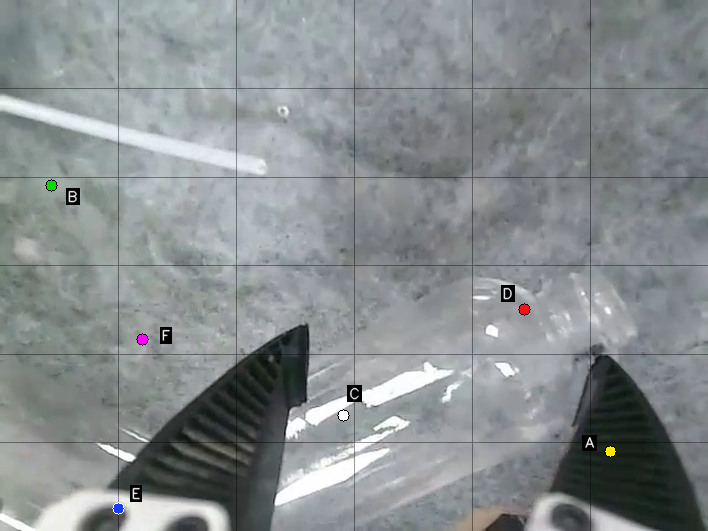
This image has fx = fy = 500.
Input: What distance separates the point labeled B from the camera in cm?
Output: 13.2
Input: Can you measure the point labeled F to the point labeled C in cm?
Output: 6.4
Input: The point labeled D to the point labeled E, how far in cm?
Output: 10.9
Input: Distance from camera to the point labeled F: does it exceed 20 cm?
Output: no
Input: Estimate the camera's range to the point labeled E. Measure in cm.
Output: 7.3
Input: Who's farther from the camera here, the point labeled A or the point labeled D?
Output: point labeled D
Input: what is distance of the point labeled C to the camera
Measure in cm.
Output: 14.6
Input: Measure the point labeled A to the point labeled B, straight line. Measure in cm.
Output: 14.4
